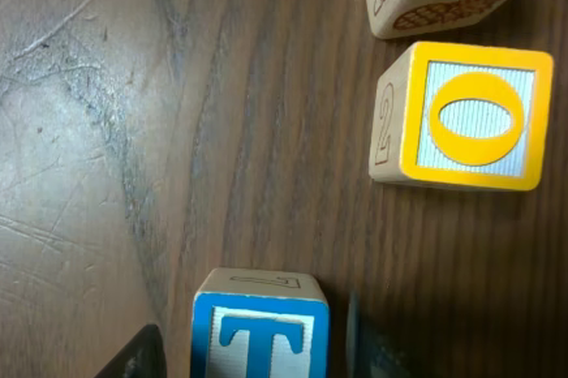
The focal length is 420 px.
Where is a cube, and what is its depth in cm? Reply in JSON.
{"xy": [259, 309], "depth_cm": 8.7}
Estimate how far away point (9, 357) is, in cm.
12.7
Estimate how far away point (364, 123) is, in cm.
11.9
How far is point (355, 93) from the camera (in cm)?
11.9
